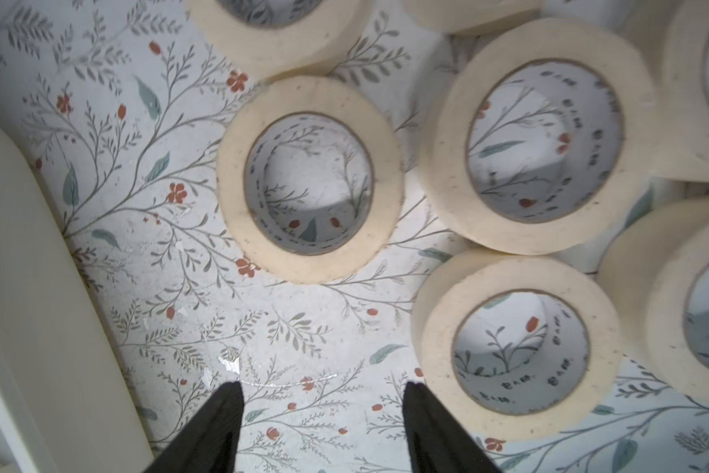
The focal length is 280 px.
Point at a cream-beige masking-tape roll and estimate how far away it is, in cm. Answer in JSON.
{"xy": [515, 334], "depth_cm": 20.9}
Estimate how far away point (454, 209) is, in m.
0.16
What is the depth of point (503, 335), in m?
0.21
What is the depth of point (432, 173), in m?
0.16
